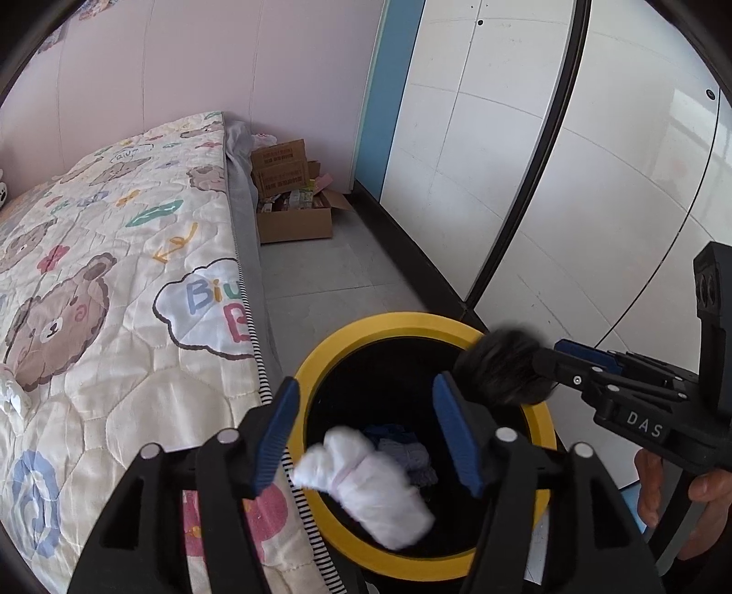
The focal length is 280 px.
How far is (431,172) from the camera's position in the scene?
935 millimetres

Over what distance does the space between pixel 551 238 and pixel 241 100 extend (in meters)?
1.47

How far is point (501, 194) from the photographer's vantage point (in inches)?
26.56

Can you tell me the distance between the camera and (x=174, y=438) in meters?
0.15

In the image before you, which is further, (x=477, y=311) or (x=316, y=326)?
(x=316, y=326)

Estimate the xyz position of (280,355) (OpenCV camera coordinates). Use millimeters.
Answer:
(-283, 147, 896)

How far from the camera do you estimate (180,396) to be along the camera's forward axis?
174 millimetres

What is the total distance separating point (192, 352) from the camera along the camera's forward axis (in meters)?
0.20

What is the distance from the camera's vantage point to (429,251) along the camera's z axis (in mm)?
1054

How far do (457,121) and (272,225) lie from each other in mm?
935

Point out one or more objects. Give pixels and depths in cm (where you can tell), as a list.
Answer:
- crumpled white tissue [366, 484]
- yellow-rimmed black trash bin [411, 321]: 31.6 cm
- bear-print quilt [115, 283]

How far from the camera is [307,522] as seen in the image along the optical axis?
0.14m

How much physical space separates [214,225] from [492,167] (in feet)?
2.39

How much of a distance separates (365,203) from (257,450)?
1567mm

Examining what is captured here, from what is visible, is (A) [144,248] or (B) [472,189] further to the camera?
(B) [472,189]

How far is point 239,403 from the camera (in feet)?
0.61

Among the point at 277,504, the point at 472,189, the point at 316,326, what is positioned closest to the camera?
the point at 277,504

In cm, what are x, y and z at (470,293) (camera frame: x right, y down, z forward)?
(34.4, -5.7, 88.1)
